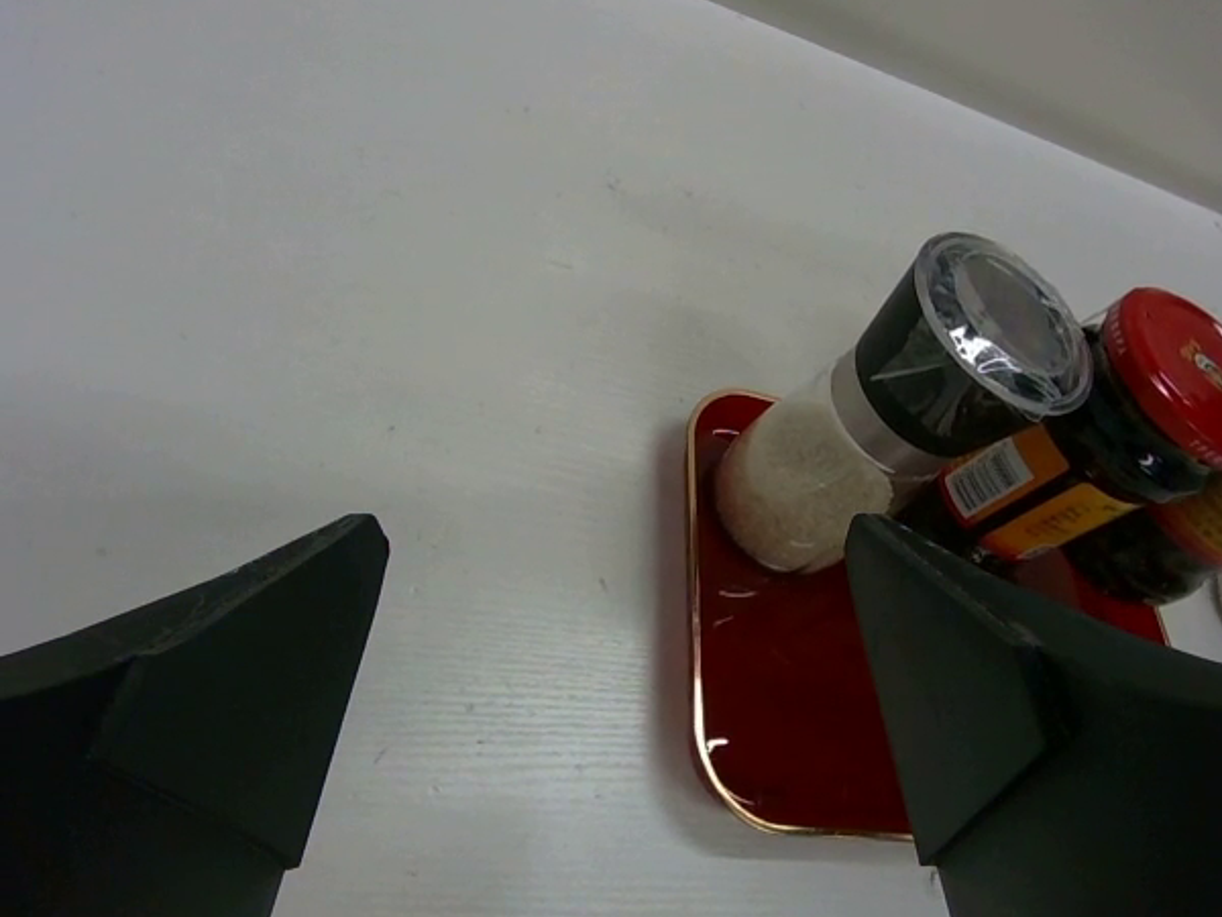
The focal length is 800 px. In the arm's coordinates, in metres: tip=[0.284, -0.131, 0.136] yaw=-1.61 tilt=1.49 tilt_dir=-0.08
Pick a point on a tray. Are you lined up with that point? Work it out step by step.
Tray: at (795, 754)
Spot straight below the gripper: (459, 709)
Offset right in the picture ≈ 0.118 m
Offset up in the picture ≈ -0.004 m
Picture right, in the arm's axes = (cos(yaw), sin(yaw)) = (cos(-1.61), sin(-1.61)) = (-0.039, -0.999)
Picture up, in the arm's axes = (-sin(yaw), cos(yaw)) = (0.999, -0.039)
Move = offset right × picture right + offset up × picture up = 0.118 × (-0.039, -0.999) + (-0.004) × (0.999, -0.039) = (-0.009, -0.118) m
Target = tip + move = (0.284, -0.131) + (-0.009, -0.118) = (0.275, -0.249) m
Length of the move = √((-0.009)² + (-0.118)²) = 0.118 m
Lined up (within 0.02 m)? 0.118 ≥ 0.02, so no
